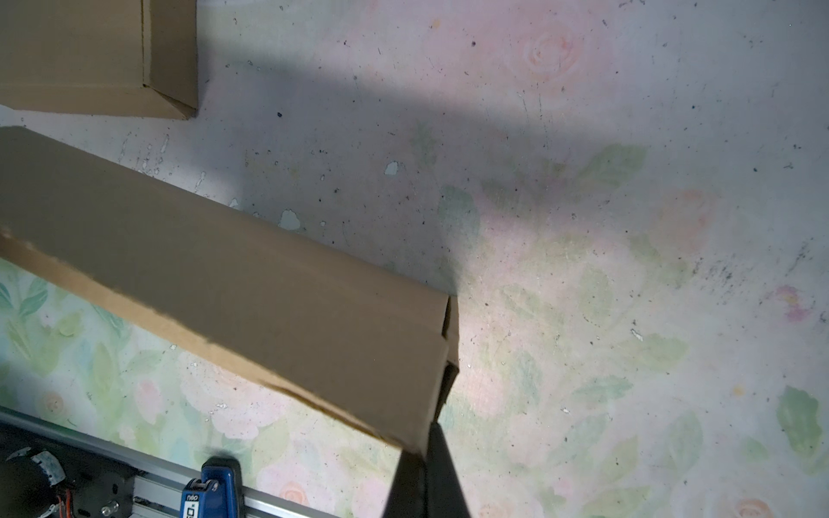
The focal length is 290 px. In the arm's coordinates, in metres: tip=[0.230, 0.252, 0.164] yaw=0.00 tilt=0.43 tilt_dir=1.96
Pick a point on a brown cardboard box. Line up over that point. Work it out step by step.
Brown cardboard box: at (90, 56)
Where the gripper would land: (449, 320)
Gap right in the picture ≈ -0.268 m
Gap up in the picture ≈ 0.193 m
Picture right, in the arm's axes = (cos(yaw), sin(yaw)) = (cos(0.00), sin(0.00)) = (1.000, 0.000)
Picture up, in the arm's axes = (-sin(yaw), cos(yaw)) = (0.000, 1.000)
Move = gap right * picture right + gap up * picture up = -0.268 * (1.000, 0.000) + 0.193 * (0.000, 1.000) = (-0.268, 0.193) m
Goal = tip + move = (0.230, 0.252) + (-0.268, 0.193) = (-0.038, 0.445) m
Distance to move = sqrt((-0.268)^2 + 0.193^2) = 0.330 m
Lined up to begin with (within 0.02 m)? 0.330 >= 0.02, so no
